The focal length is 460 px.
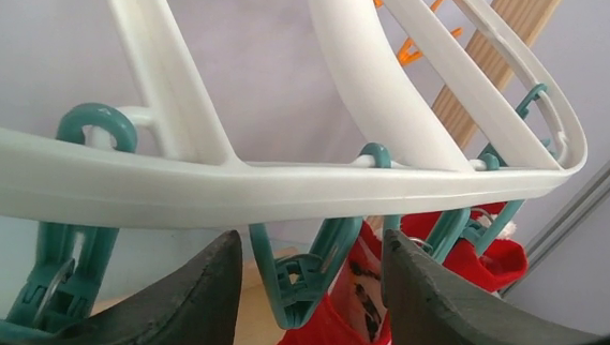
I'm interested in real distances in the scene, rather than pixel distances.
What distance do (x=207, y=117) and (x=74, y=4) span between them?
1.472 feet

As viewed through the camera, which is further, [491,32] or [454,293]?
[491,32]

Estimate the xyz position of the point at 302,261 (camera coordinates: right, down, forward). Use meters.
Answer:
(0.000, 0.026, 0.133)

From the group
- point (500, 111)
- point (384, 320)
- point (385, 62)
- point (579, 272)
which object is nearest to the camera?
point (385, 62)

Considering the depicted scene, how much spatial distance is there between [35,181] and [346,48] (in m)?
0.110

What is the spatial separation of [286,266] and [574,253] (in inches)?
33.37

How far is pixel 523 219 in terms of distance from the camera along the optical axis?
0.812 meters

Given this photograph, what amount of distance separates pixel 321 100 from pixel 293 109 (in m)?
0.037

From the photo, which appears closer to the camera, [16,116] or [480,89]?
[480,89]

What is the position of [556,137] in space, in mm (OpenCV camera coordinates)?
(146, -20, 263)

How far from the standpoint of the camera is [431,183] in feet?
0.421

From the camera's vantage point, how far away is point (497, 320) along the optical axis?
0.249 ft

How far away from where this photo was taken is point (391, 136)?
5.55 inches

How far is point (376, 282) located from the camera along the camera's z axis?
178 mm

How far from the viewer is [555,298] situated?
32.52 inches

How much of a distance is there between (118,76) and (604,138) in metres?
0.721

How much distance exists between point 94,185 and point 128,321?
0.024 meters

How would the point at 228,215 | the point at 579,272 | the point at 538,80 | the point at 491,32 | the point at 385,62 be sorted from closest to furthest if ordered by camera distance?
the point at 228,215 < the point at 385,62 < the point at 538,80 < the point at 491,32 < the point at 579,272

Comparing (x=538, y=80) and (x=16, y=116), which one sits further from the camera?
(x=16, y=116)

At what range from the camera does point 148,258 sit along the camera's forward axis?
1.958 feet

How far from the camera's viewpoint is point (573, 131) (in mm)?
265

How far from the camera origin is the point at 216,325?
111mm

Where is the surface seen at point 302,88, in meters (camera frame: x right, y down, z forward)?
(-0.002, -0.102, 0.566)
